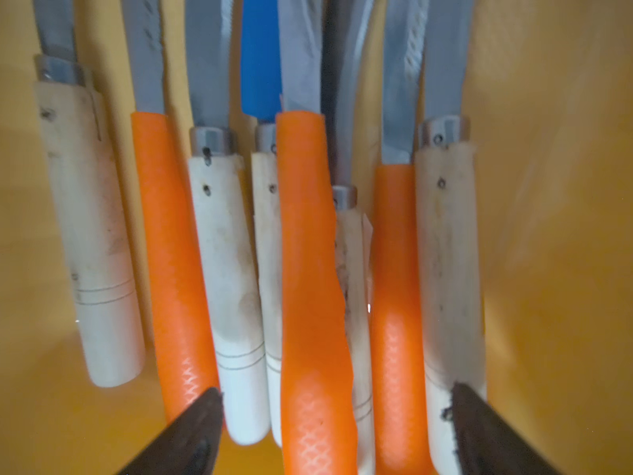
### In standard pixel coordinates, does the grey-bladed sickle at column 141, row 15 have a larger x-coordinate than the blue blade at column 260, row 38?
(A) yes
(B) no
(B) no

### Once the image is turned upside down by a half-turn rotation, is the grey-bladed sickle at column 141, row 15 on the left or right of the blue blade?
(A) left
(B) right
(B) right

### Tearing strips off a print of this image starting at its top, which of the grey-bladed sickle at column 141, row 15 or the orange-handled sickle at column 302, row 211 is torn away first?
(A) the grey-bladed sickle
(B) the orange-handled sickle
(A) the grey-bladed sickle

